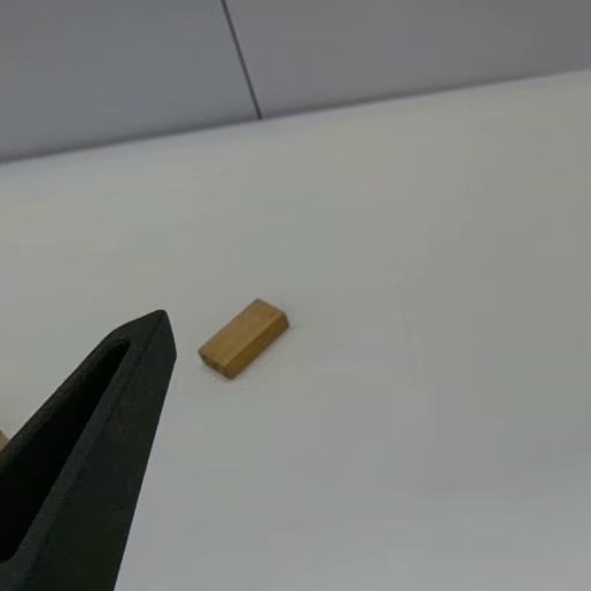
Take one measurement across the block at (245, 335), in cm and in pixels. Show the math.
Actual span ≈ 6.1 cm
Opposite edges: (211, 367), (277, 308)
Apparent span = √((277 − 211)² + (367 − 308)²) = 89 px
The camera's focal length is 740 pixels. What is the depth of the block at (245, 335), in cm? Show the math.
Depth = focal length × actual span / apparent span = 740 × 6.1 / 89 = 50.7 cm
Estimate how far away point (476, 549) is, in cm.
39.6
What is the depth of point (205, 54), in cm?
63.6
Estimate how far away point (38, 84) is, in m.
0.647
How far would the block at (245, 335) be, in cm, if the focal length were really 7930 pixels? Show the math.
Depth = focal length × actual span / apparent span = 7930 × 6.1 / 89 = 543.5 cm
